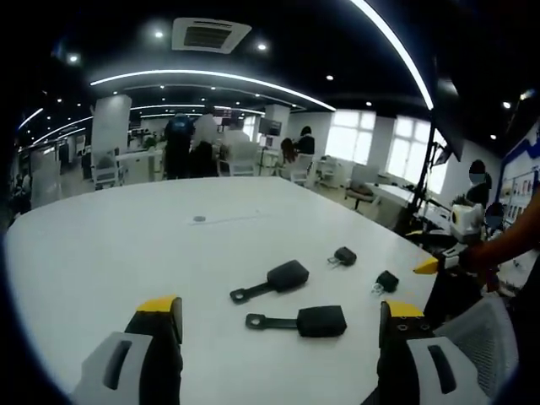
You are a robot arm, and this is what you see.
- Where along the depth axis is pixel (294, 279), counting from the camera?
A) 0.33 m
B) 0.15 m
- A
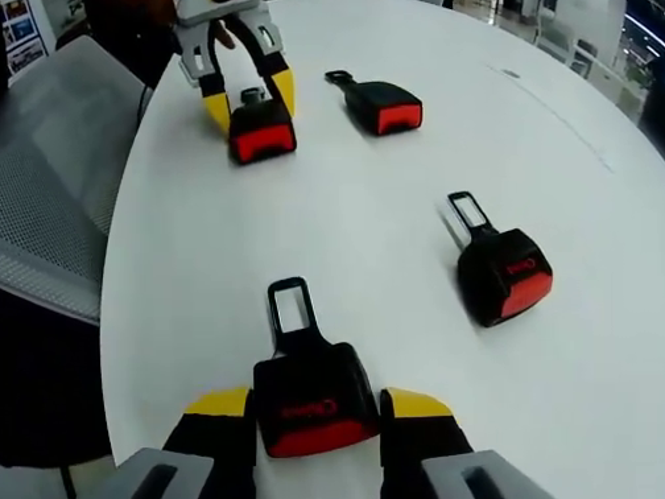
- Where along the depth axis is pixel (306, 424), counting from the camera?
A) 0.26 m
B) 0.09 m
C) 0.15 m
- B
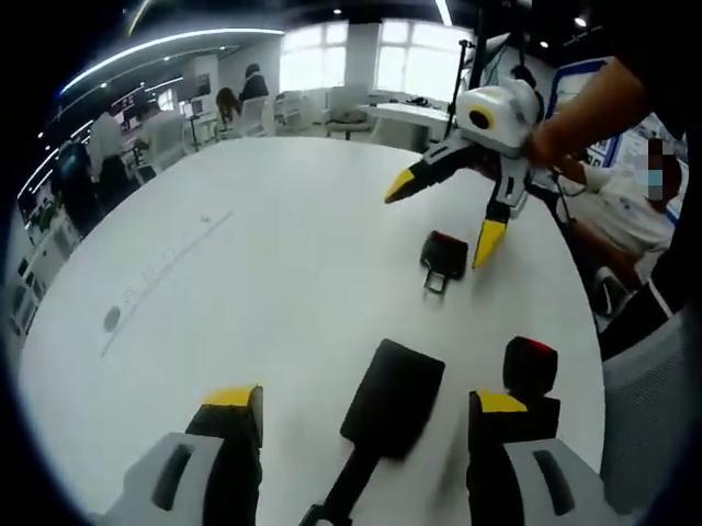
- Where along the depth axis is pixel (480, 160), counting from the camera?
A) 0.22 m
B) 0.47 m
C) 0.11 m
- A
